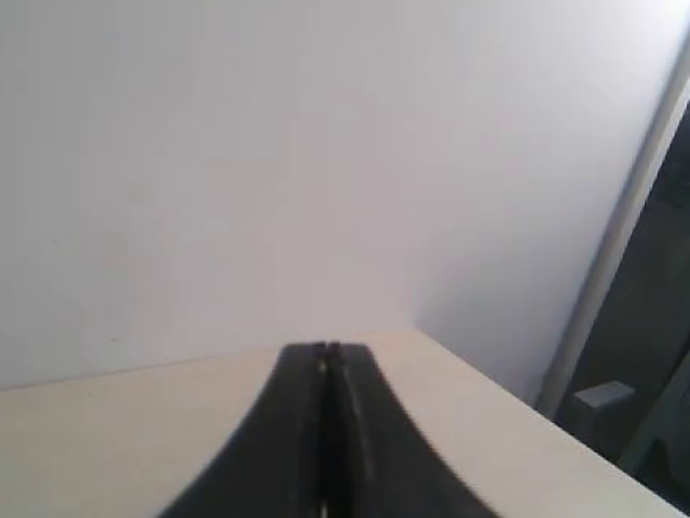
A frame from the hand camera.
> Which is closer: the metal post at column 656, row 152, the point at column 369, row 464?
The point at column 369, row 464
> Depth estimate for the point at column 381, row 344, please. Answer in mm.
1090 millimeters
> Distance, the metal post at column 656, row 152 to the point at column 391, row 414 (mm)?
1254 millimeters
